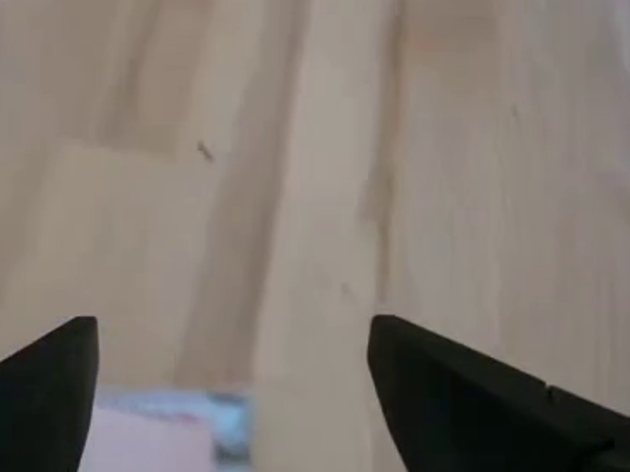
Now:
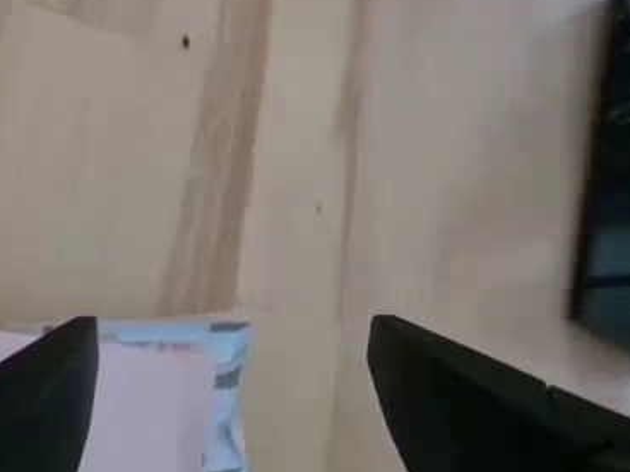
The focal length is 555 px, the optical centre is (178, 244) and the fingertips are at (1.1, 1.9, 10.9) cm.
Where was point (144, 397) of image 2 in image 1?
[139, 461]
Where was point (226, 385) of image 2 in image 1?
[235, 464]
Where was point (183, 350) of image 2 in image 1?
[180, 419]
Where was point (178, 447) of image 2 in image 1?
out of view
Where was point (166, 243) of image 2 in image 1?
[180, 327]
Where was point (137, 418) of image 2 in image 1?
out of view
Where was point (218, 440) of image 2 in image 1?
out of view
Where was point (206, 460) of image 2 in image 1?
out of view
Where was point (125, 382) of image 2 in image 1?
[120, 444]
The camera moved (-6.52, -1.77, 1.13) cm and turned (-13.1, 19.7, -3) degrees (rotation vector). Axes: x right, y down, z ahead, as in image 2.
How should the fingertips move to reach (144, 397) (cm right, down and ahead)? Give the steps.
Match in image 1: (139, 461)
Lens distortion: small
With the camera's turn undone = (139, 461) rotated by (13.1, -19.7, 3) degrees = (-66, 329)
Disparity in x = -66 - 144 = -210 px
Pixels from centre = -66 - 178 = -244 px
Depth = (focal length · move right - pixels from centre · move ahead) / disparity = (555 · (-6.52) - (-244) · 1.13) / (-210) = (-3618.6 - (-275.72)) / (-210) = -3342.88 / (-210) = 15.9 cm
Right of the camera = (x - centre x) · depth / focal length = (144 - 178) · 15.9 / 555 = -1.0 cm
Down from the camera = (y - centre y) · depth / focal length = (397 - 244) · 15.9 / 555 = 4.4 cm
Offset = (right, down, depth) - fingertips = (-1.0, 4.4, 15.9) - (1.1, 1.9, 10.9) = (-2.1, 2.5, 5.0) cm
Between the fingers? no
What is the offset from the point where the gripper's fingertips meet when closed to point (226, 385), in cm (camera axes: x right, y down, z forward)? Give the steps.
Match in image 1: (235, 464)
Lens distortion: small
With the camera's turn undone = (235, 464) rotated by (13.1, -19.7, 3) degrees = (35, 328)
Disparity in x = 35 - 226 = -191 px
Pixels from centre = 35 - 178 = -143 px
Depth = (focal length · move right - pixels from centre · move ahead) / disparity = (555 · (-6.52) - (-143) · 1.13) / (-191) = (-3618.6 - (-161.59)) / (-191) = -3457.01 / (-191) = 18.1 cm
Right of the camera = (x - centre x) · depth / focal length = (226 - 178) · 18.1 / 555 = 1.6 cm
Down from the camera = (y - centre y) · depth / focal length = (385 - 244) · 18.1 / 555 = 4.6 cm
Offset = (right, down, depth) - fingertips = (1.6, 4.6, 18.1) - (1.1, 1.9, 10.9) = (0.5, 2.7, 7.2) cm
Between the fingers? no
